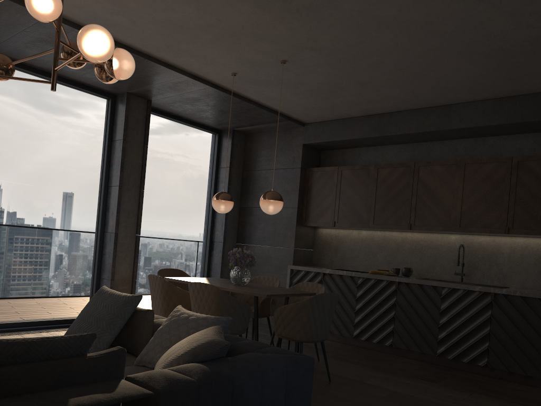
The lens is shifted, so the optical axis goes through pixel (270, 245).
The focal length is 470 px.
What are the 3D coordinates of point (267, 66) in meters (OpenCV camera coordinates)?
(-0.03, -1.86, 4.85)

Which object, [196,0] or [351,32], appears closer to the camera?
[196,0]

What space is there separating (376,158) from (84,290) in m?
4.35

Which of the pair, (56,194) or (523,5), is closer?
(523,5)

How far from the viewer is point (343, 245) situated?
6.92 meters

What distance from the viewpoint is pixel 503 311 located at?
4.94 m

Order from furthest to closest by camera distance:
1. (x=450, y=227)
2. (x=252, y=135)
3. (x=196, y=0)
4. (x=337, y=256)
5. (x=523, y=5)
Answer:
(x=252, y=135) > (x=337, y=256) > (x=450, y=227) > (x=196, y=0) > (x=523, y=5)

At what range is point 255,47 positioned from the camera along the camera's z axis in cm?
441

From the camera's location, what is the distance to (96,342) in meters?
3.10

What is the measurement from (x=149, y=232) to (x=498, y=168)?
4595mm

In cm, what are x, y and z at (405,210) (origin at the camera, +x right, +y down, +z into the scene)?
(173, -45, 596)

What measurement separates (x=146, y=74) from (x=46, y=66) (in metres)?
1.13

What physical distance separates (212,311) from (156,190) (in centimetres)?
327

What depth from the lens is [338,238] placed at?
6.98 metres

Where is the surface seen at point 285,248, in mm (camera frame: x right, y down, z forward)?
(218, 44, 7008)

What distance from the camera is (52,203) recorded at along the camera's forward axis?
561 cm

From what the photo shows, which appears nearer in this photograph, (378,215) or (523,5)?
(523,5)

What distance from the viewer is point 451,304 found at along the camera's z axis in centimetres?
529

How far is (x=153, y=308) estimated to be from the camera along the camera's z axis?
4535 mm

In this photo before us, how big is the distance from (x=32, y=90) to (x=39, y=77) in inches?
7.3

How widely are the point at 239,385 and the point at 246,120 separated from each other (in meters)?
5.25

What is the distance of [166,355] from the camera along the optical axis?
2501 mm

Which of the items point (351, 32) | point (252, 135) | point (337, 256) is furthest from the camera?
point (252, 135)
